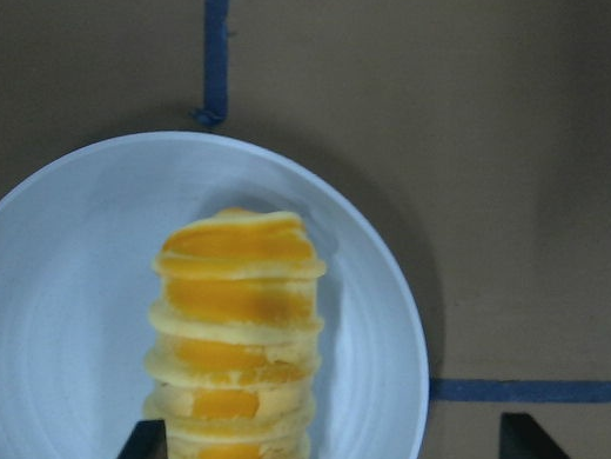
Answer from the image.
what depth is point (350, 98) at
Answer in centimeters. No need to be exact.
23 centimeters
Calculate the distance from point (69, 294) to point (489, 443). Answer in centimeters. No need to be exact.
20 centimeters
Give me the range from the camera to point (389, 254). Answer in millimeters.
207 millimeters
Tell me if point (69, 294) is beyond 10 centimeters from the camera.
yep
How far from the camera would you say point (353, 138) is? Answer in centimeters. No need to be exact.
23 centimeters
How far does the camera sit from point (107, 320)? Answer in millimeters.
237 millimeters
